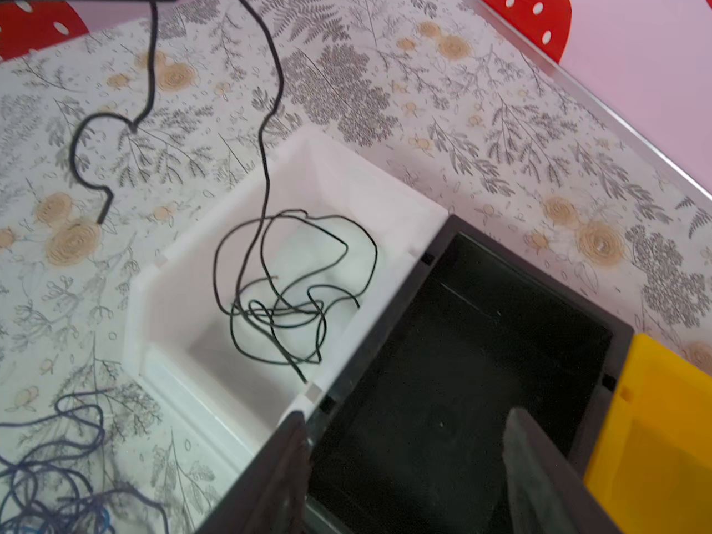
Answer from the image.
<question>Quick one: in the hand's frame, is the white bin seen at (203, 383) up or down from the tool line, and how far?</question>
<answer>The up/down move of the end effector in its own frame that lines it up with the white bin seen at (203, 383) is 9.4cm down.</answer>
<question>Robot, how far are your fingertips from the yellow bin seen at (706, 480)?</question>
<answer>About 26.4cm from the yellow bin seen at (706, 480).</answer>
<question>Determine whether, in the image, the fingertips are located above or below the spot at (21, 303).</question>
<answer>In the image, the fingertips are below the spot at (21, 303).</answer>
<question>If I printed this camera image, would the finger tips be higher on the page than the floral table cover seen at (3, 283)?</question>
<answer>No.</answer>
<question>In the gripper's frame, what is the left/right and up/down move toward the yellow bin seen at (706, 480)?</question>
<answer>Aligning the claw with the yellow bin seen at (706, 480) in the tool frame takes 19.5cm to the right and 16.0cm down.</answer>
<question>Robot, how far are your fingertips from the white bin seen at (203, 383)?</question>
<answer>About 18.0cm from the white bin seen at (203, 383).</answer>
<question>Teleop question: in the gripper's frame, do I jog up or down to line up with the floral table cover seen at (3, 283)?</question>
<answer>In the end effector's frame, the vertical direction toward the floral table cover seen at (3, 283) is down.</answer>
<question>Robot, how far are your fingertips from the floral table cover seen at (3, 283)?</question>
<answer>About 35.4cm from the floral table cover seen at (3, 283).</answer>
